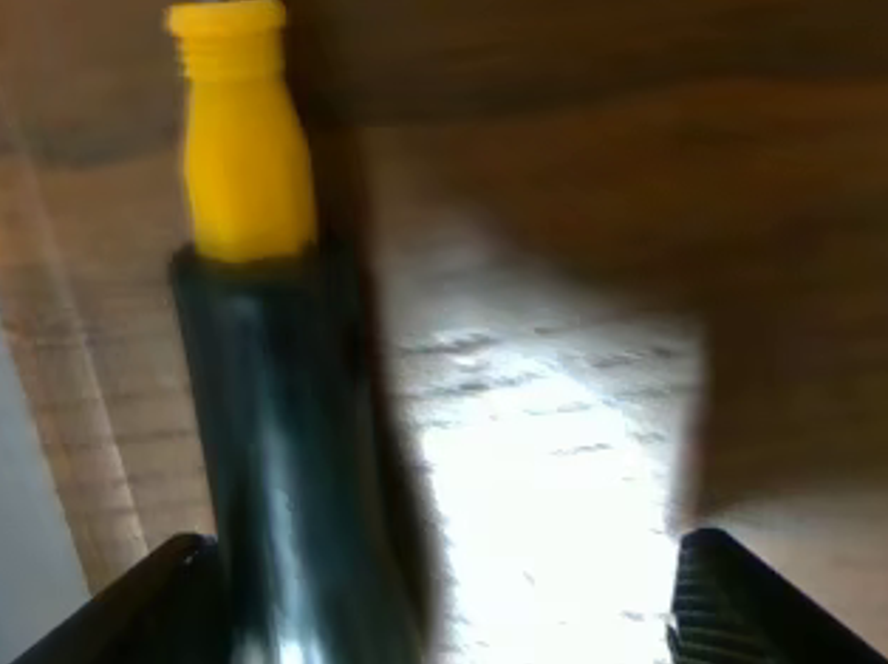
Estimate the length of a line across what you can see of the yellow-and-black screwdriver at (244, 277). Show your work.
Real size ≈ 1.8 cm
Endpoints: (173, 288), (352, 262)
Size in pixels = √((352 - 173)² + (288 - 262)²) = 181 px
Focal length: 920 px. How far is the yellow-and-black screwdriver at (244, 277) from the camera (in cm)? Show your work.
Distance = focal length × real size / size in pixels = 920 × 1.8 / 181 = 9.1 cm
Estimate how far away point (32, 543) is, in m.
0.123
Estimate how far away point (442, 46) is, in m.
0.089
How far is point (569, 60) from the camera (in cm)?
8.8
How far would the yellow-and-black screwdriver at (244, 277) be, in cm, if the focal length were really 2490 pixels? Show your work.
Distance = focal length × real size / size in pixels = 2490 × 1.8 / 181 = 24.8 cm
